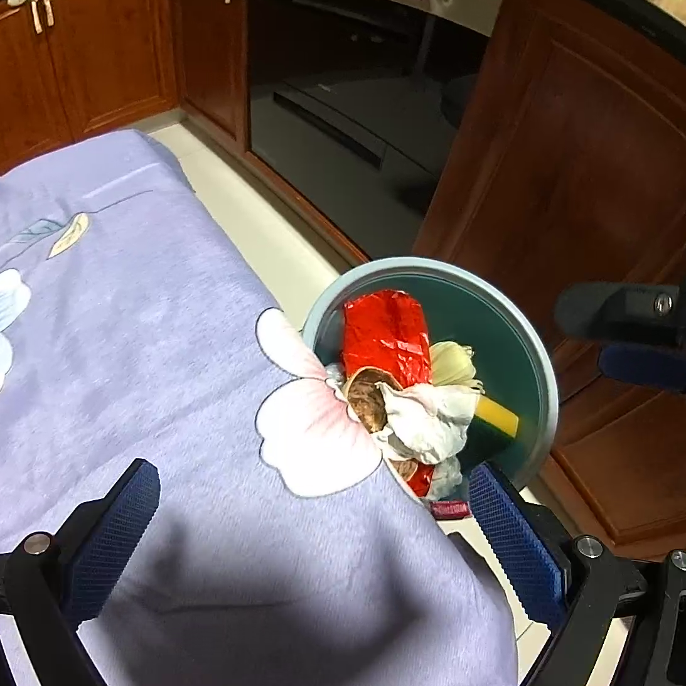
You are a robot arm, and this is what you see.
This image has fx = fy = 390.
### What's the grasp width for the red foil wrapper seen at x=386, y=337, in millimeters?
79 millimeters

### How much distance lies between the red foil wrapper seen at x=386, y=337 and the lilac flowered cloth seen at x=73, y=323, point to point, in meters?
0.263 meters

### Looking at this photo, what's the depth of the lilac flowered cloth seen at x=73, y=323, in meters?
0.219 meters

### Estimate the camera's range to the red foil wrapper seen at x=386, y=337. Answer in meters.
0.352 meters

